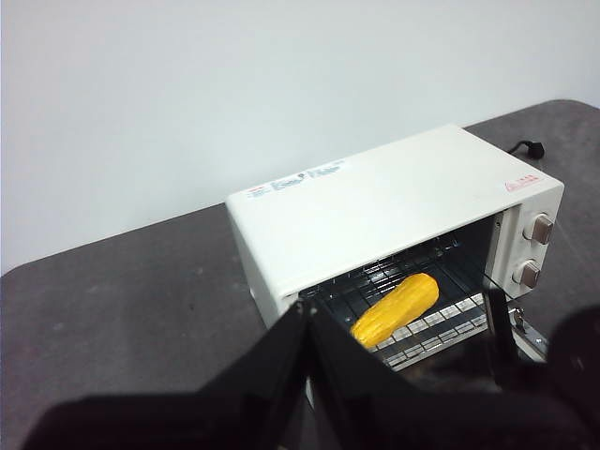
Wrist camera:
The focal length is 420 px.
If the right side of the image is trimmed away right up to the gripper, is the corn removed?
yes
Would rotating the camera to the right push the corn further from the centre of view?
no
